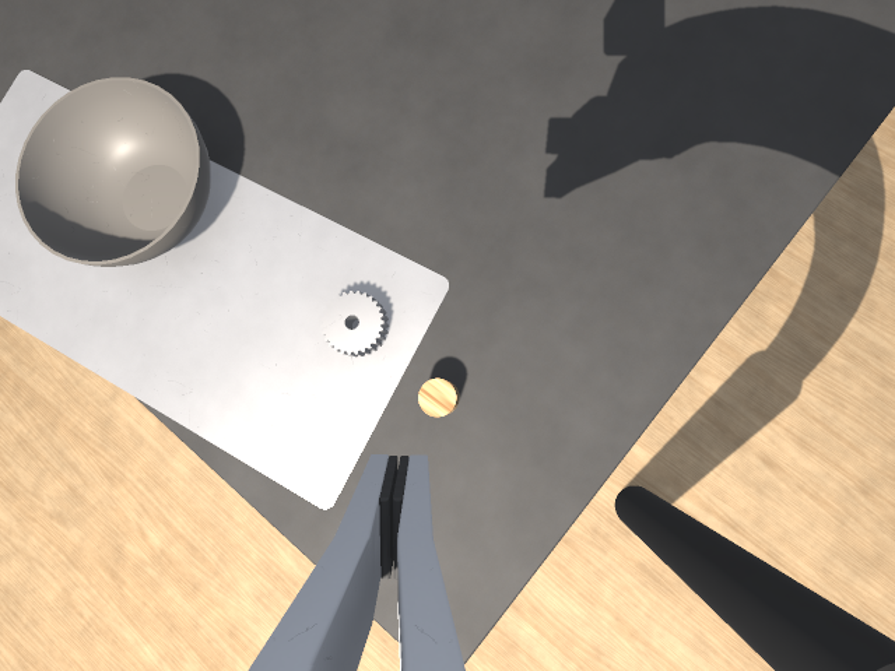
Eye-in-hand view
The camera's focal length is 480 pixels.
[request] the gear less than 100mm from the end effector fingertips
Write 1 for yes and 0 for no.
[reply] 0
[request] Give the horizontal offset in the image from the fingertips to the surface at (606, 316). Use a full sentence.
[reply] Centering the tool tip on the surface at (606, 316) calls for a sideways translation of 155mm right.
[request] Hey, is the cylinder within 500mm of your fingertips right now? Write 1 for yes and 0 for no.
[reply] 1
